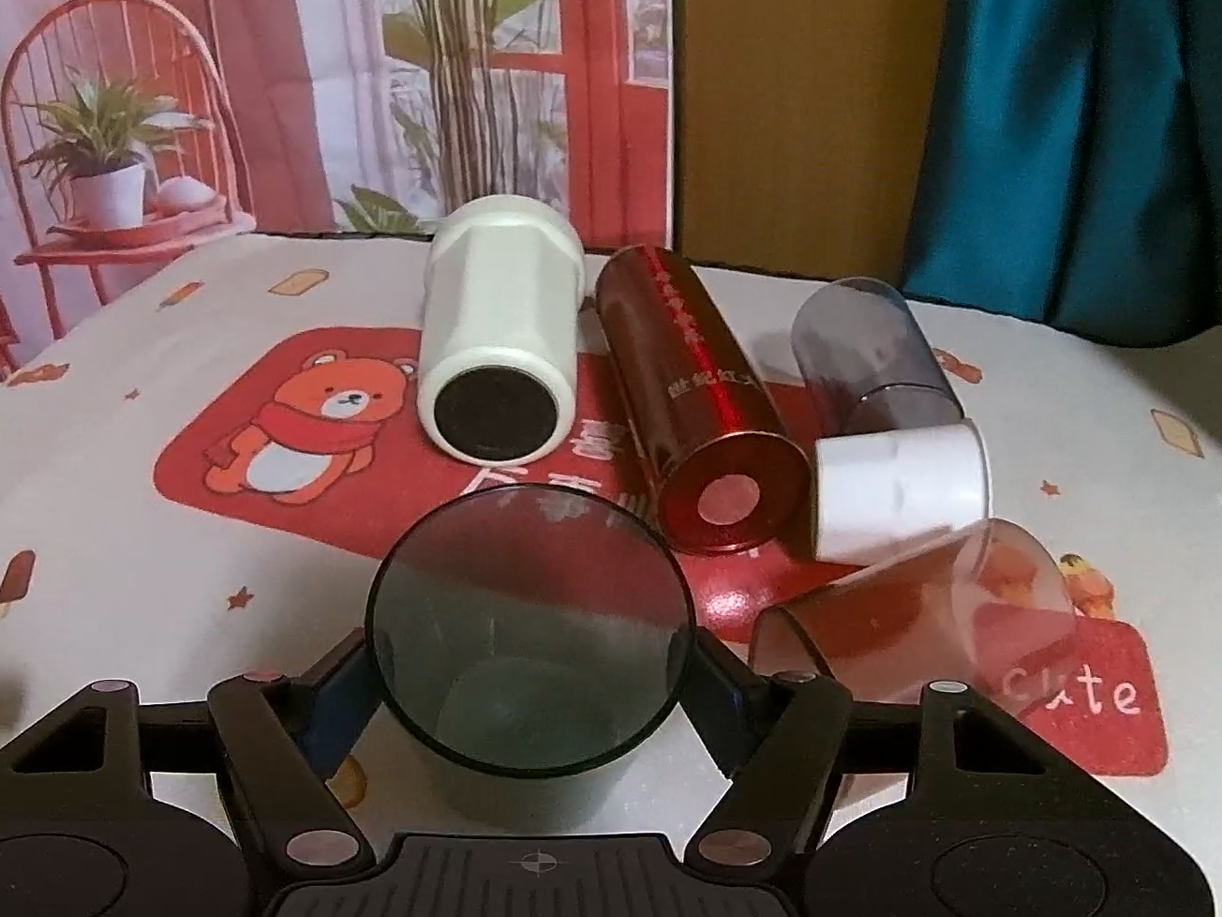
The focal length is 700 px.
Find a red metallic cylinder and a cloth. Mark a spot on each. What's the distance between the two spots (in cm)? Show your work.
Red metallic cylinder: at (727, 476), depth ≈ 25.9 cm
Cloth: at (45, 463), depth ≈ 35.5 cm
Gap across the image ≈ 37.9 cm
Depth gap = 35.5 − 25.9 = 9.6 cm
Straight-line distance = √(gap across the image² + depth gap²) = √(37.9² + 9.6²) = 39.1 cm
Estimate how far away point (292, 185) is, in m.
0.738
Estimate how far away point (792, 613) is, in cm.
18.5
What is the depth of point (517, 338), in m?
0.290
